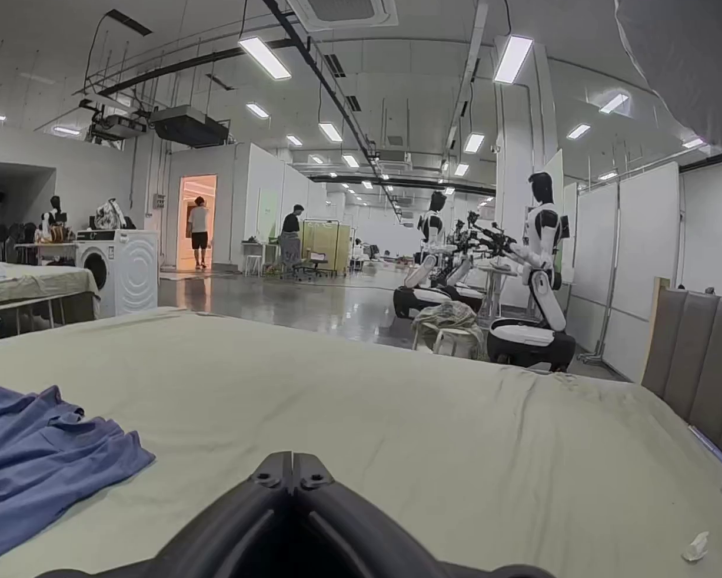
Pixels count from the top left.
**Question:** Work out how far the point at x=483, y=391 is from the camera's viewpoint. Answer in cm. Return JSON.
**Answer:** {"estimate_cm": 78.6}

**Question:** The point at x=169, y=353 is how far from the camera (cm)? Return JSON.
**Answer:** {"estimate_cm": 74.9}

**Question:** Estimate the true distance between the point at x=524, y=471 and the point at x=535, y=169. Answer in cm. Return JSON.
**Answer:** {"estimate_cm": 637.6}

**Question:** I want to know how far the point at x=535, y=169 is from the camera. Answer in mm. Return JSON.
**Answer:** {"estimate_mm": 5516}

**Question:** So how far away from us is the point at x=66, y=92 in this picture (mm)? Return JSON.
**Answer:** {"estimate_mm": 5071}

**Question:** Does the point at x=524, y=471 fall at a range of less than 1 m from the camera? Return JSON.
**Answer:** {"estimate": true}

